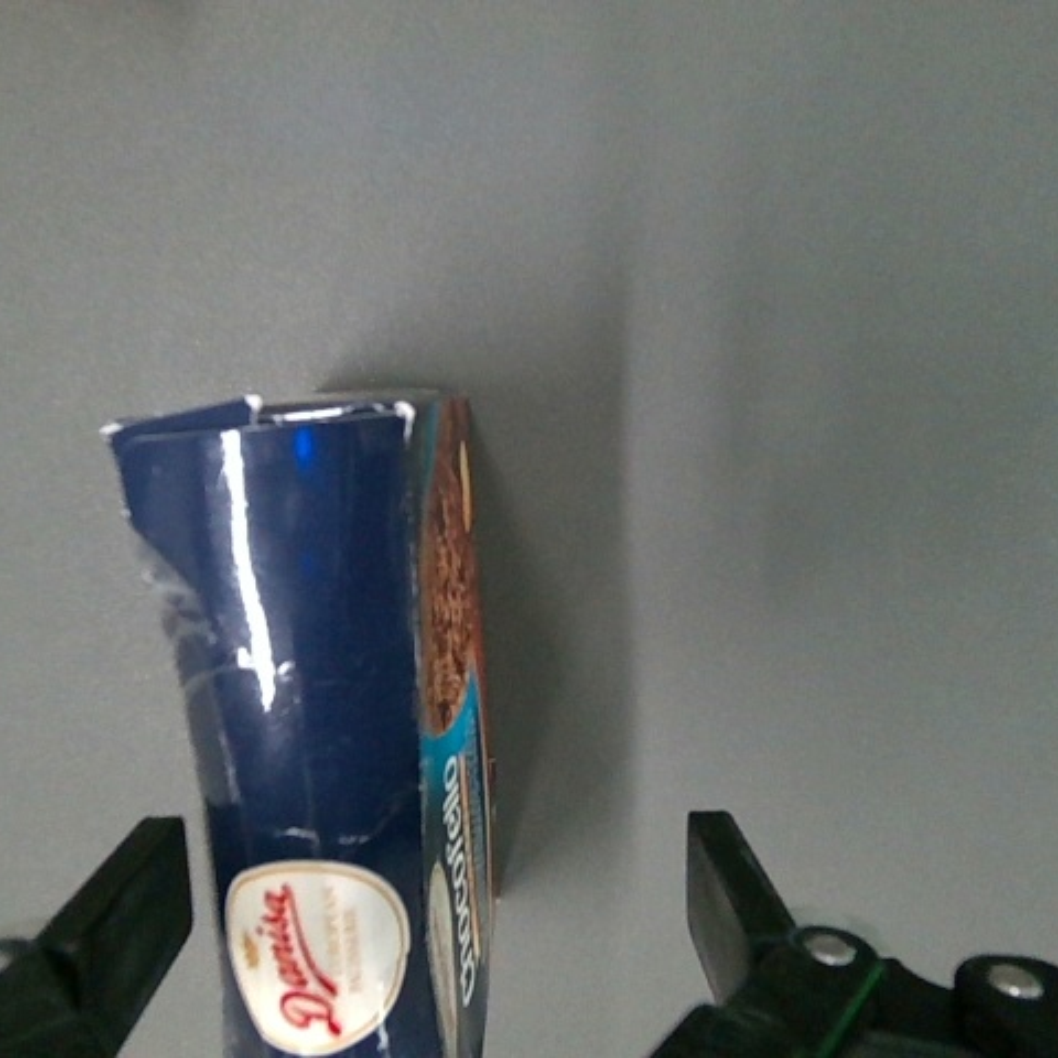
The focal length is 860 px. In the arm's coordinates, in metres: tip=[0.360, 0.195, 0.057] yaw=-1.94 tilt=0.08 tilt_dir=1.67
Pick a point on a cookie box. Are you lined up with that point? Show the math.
Cookie box: pixel (342, 730)
Spot straight below the gripper: (429, 814)
Error right in the picture ≈ -0.006 m
Error up in the picture ≈ 0.034 m
Picture right, in the arm's axes = (cos(yaw), sin(yaw)) = (cos(-1.94), sin(-1.94)) = (-0.361, -0.933)
Picture up, in the arm's axes = (-sin(yaw), cos(yaw)) = (0.933, -0.361)
Move = error right × picture right + error up × picture up = -0.006 × (-0.361, -0.933) + 0.034 × (0.933, -0.361) = (0.034, -0.007) m
Goal = tip + move = (0.360, 0.195) + (0.034, -0.007) = (0.394, 0.188) m
Distance to move = √(0.034² + (-0.007)²) = 0.035 m
Lined up (within 0.02 m)? 0.035 ≥ 0.02, so no
